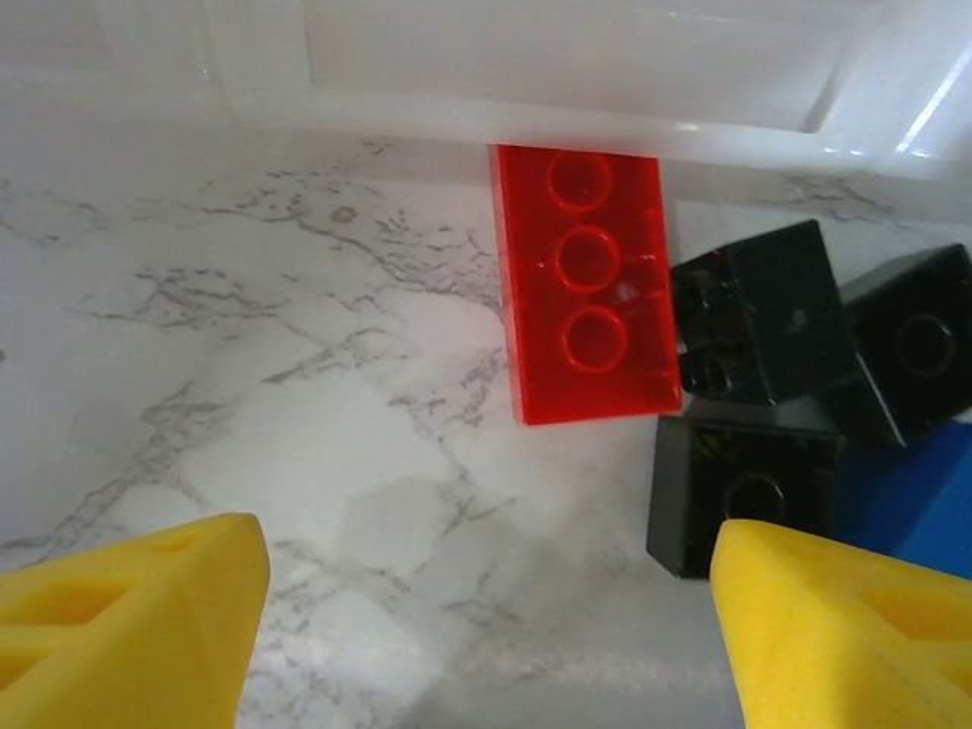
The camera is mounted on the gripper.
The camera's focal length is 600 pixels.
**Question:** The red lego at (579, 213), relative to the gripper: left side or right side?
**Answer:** Right.

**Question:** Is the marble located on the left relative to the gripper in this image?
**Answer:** Yes.

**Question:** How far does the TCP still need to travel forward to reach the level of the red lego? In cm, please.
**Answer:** 5.0cm.

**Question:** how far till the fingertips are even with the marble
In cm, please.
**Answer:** 5.0cm.

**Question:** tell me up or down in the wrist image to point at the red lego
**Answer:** Up.

